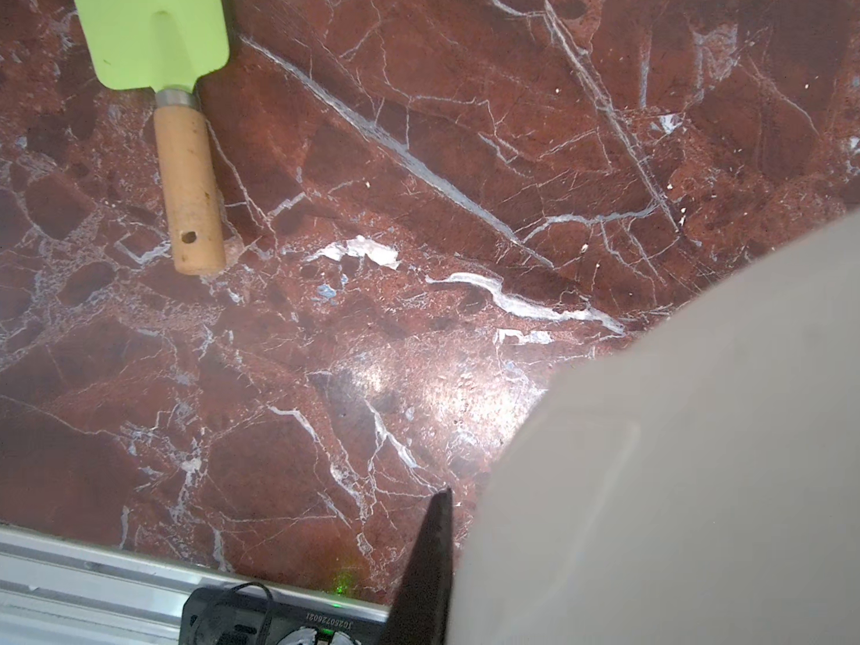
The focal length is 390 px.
In a 1x2 grid whose cells are indexed by decreasing x, which cell contains the wooden handle, column 0 or column 1?
Column 1

To keep a napkin apart from the wooden handle, which side of the photo, left or right, should it be placed on?
Right

